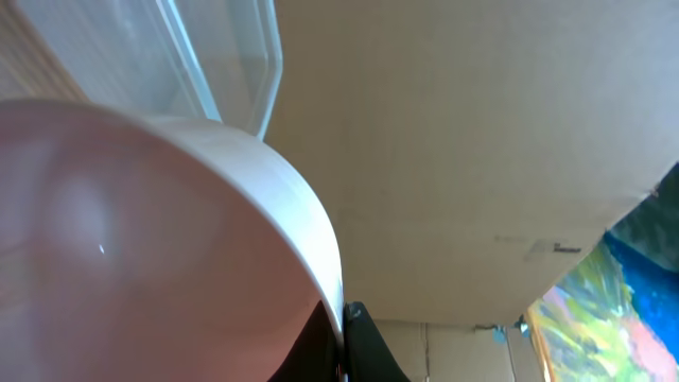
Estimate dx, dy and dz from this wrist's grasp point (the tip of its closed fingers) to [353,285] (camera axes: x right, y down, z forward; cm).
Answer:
(4.5, 27.7, 104.5)

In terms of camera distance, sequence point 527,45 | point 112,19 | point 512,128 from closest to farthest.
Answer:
point 112,19
point 527,45
point 512,128

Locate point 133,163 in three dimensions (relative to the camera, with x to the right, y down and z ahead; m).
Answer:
(-0.065, -0.009, 0.108)

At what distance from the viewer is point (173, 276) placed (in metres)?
0.130

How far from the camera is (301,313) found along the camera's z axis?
120 mm

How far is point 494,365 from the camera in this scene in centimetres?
124.4

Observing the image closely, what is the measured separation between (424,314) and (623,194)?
0.784m

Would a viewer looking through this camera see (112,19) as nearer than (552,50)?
Yes

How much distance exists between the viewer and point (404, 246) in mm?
920

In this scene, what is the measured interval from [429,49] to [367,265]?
673 millimetres

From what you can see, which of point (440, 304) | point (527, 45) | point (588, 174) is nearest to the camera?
point (527, 45)

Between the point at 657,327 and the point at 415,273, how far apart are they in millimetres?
1051

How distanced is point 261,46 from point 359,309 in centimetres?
35.8

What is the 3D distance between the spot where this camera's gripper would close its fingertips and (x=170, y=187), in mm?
68

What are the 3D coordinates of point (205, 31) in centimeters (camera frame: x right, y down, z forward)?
(-14.6, -17.4, 37.0)

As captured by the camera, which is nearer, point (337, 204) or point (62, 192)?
point (62, 192)

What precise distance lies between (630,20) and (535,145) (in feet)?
0.734

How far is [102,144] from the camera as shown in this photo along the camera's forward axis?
0.102 m

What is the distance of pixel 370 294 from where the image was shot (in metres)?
1.183

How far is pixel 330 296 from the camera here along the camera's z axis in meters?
0.076

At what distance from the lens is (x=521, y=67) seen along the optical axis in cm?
50.4

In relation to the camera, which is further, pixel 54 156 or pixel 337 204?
pixel 337 204

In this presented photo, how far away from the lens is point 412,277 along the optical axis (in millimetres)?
1055

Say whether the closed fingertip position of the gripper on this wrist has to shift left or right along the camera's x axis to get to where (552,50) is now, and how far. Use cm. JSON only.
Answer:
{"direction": "right", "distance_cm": 29.8}

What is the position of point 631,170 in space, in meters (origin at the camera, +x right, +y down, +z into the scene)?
(0.542, -0.040, 0.634)

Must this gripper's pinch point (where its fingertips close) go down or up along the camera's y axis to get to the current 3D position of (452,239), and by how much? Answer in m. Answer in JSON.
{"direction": "down", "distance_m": 0.086}

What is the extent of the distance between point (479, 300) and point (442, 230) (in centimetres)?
44.8
